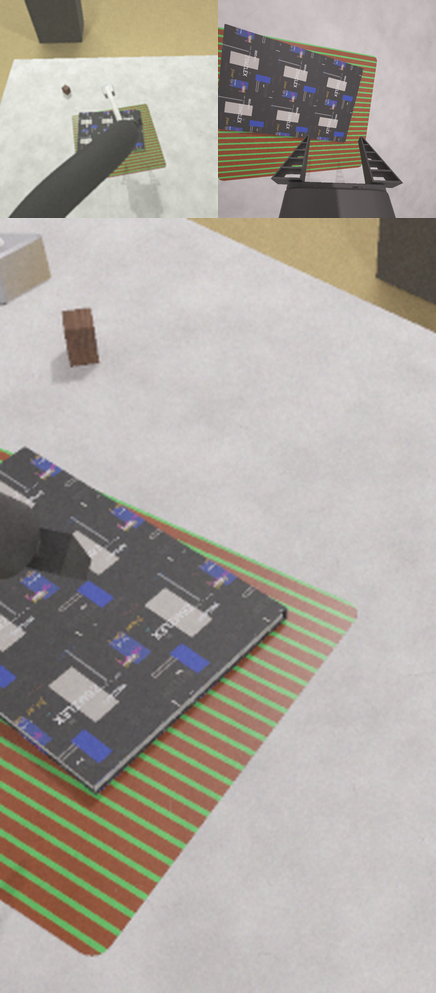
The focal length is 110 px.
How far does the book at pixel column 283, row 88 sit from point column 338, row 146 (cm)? Measured point to point, point column 338, row 146 and the book at pixel column 283, row 88 are 17.7 centimetres apart.
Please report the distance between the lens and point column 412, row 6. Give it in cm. Measured from the camera, point column 412, row 6 is 24.3 centimetres away.
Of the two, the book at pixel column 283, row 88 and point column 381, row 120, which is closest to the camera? Comparing how far the book at pixel column 283, row 88 and point column 381, row 120 are from the camera, the nearer is the book at pixel column 283, row 88.
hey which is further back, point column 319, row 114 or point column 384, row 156 Of the two, point column 319, row 114 and point column 384, row 156, the farther is point column 384, row 156.
